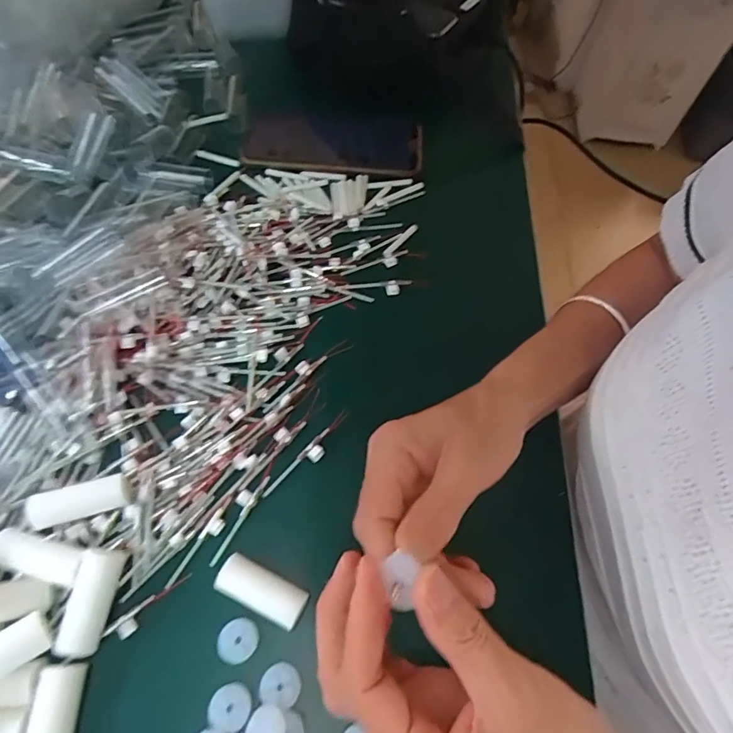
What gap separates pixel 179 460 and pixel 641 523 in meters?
0.265

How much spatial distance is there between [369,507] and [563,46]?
1784 millimetres

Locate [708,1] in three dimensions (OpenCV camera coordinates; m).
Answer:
(0.867, -0.925, 1.258)

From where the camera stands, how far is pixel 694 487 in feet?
0.698

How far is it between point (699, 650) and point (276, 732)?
198 millimetres

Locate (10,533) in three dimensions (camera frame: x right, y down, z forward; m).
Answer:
(-0.199, 0.093, 0.278)

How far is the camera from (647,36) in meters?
1.360

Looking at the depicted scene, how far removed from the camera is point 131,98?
0.458 metres

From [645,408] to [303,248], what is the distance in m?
0.276

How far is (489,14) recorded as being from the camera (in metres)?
0.531

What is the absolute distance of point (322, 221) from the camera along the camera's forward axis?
16.65 inches

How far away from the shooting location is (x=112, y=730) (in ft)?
0.853

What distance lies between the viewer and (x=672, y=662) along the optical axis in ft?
0.699

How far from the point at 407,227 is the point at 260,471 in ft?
0.780

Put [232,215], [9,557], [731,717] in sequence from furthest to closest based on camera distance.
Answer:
[232,215] > [9,557] > [731,717]

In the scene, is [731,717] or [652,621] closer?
[731,717]

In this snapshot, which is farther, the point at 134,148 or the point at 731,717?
the point at 134,148

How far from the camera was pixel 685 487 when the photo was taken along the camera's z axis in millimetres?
216

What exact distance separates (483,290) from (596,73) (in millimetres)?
1432

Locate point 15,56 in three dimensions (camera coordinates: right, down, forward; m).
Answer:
(-0.318, -0.281, 0.449)

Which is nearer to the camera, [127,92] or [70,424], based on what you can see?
[70,424]

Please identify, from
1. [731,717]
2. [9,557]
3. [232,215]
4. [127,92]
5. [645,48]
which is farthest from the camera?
[645,48]

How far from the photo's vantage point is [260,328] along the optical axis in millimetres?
371
